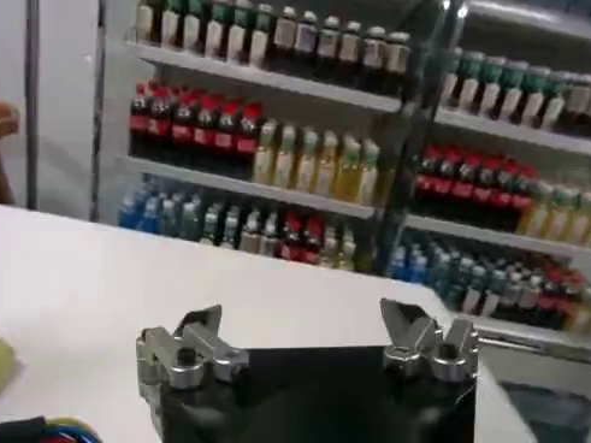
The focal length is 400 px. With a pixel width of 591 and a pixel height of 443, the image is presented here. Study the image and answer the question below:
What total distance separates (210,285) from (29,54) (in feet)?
6.089

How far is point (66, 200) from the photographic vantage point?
2.003 metres

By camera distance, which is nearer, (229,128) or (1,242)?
(1,242)

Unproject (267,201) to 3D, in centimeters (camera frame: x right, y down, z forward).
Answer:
(-11.1, -7.9, 160.6)

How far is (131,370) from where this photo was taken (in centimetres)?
36.6

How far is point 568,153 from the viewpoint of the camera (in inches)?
65.32

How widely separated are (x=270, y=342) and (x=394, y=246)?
36.79 inches

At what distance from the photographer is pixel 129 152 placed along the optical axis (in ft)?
4.488

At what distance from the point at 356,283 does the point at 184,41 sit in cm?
102.9

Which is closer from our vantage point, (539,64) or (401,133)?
(401,133)

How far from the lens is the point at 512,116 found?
1343 millimetres

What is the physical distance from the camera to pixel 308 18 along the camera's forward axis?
1249 mm

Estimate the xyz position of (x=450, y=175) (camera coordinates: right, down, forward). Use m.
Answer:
(0.533, -0.158, 1.371)

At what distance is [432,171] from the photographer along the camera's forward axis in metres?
1.375

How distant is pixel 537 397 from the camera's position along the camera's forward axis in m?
1.457

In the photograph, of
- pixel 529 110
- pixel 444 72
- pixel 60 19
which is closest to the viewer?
pixel 444 72

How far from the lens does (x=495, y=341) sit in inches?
55.61

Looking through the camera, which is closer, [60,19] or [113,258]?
[113,258]

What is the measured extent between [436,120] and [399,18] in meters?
0.467

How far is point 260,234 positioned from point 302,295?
893mm

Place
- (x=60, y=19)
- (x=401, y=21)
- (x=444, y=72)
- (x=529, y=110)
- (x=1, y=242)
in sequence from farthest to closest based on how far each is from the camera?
(x=60, y=19) → (x=401, y=21) → (x=529, y=110) → (x=444, y=72) → (x=1, y=242)

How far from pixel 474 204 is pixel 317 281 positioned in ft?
3.324

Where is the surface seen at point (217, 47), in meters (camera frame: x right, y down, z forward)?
(-0.251, -0.556, 1.282)
